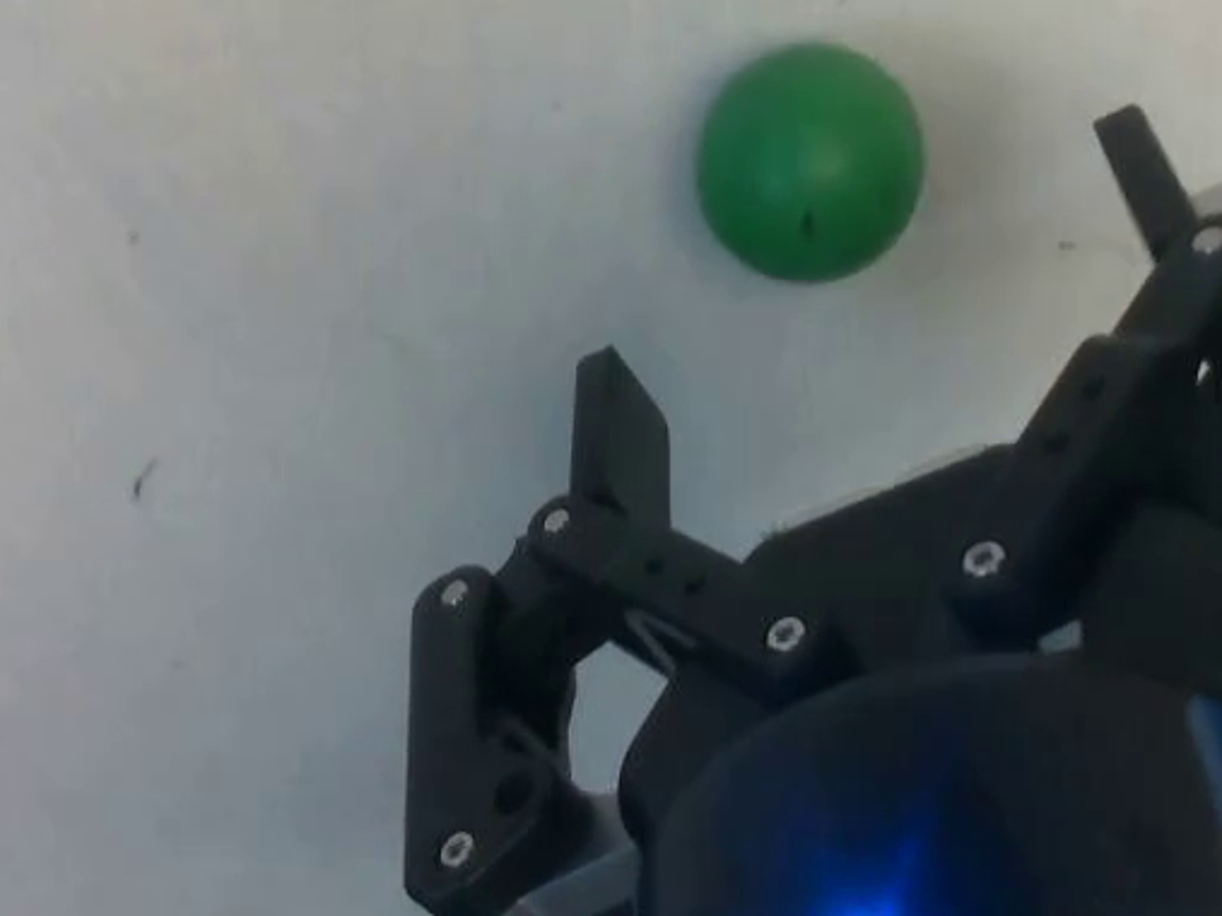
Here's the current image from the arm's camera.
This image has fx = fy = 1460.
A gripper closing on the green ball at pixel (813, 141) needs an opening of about 4.1 centimeters.
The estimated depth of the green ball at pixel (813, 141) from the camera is 26.0 centimeters.
